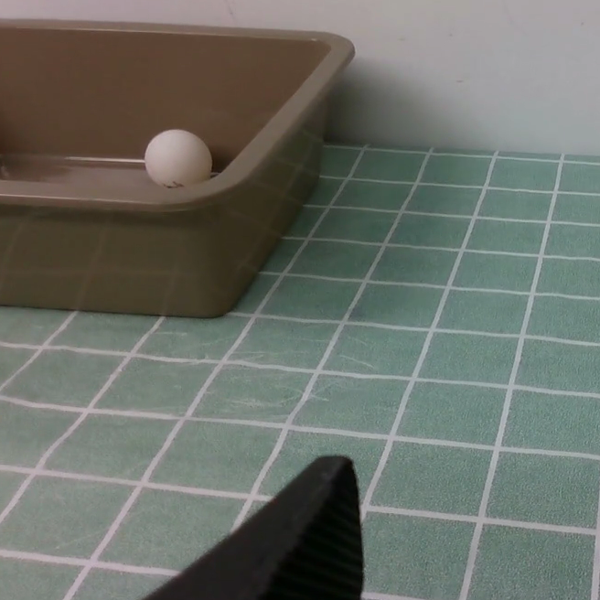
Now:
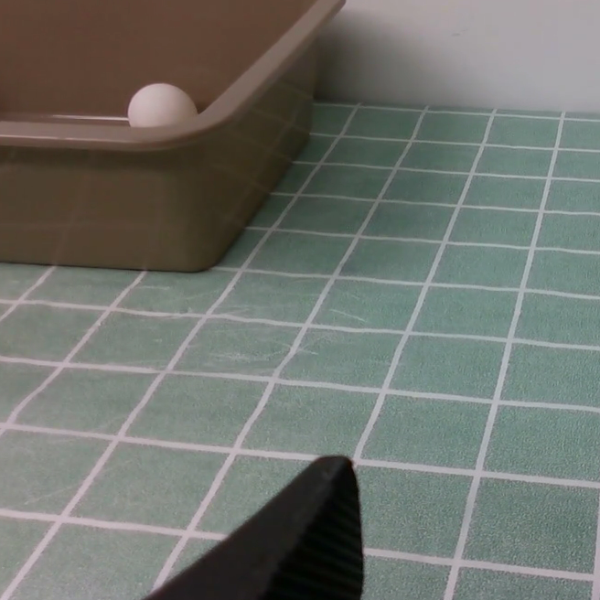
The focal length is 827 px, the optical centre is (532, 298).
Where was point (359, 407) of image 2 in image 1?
[369, 453]
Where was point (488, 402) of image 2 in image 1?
[490, 449]
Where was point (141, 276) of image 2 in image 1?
[159, 322]
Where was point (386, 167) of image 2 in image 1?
[392, 211]
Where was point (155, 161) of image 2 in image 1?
[177, 218]
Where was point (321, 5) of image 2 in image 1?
[332, 57]
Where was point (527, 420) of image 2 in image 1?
[527, 466]
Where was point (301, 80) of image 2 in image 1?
[312, 129]
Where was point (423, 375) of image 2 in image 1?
[428, 421]
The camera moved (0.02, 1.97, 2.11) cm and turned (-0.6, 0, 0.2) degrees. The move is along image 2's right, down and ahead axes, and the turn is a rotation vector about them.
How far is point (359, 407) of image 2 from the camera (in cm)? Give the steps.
In image 1: (369, 453)
Lens distortion: small
With the camera's turn undone = (369, 453) rotated by (0.6, 0, -0.2) degrees = (370, 445)
Shift in y = 445 - 407 = 38 px
Pixels from centre = 445 - 298 = 147 px
Depth = (focal length * move down - pixels from centre * move ahead) / shift = (827 * 1.97 - 147 * 2.11) / 38 = (1629.19 - 310.17) / 38 = 1319.02 / 38 = 34.7 cm
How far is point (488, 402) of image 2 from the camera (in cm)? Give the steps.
In image 1: (490, 449)
Lens distortion: small
With the camera's turn undone = (490, 449) rotated by (0.6, 0, -0.2) degrees = (491, 440)
Shift in y = 440 - 402 = 38 px
Pixels from centre = 440 - 298 = 142 px
Depth = (focal length * move down - pixels from centre * move ahead) / shift = (827 * 1.97 - 142 * 2.11) / 38 = (1629.19 - 299.62) / 38 = 1329.57 / 38 = 35.0 cm
